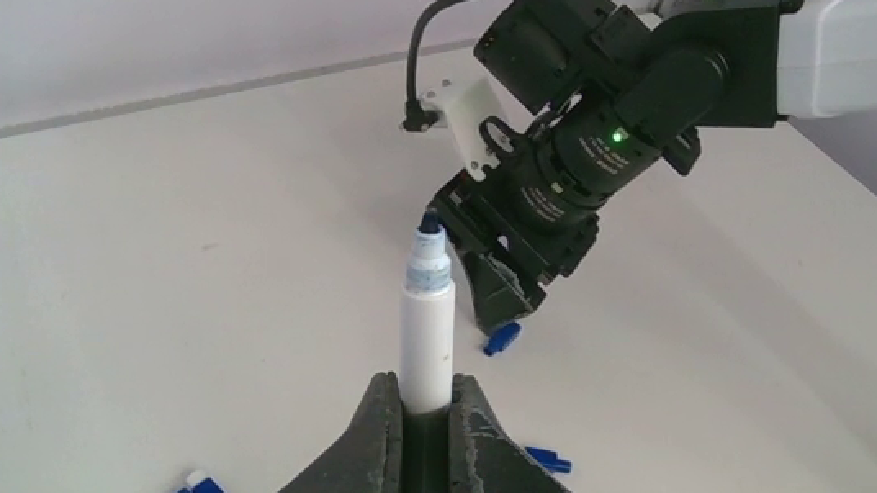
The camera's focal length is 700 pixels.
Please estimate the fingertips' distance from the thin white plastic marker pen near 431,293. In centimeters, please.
About 4.2 centimeters.

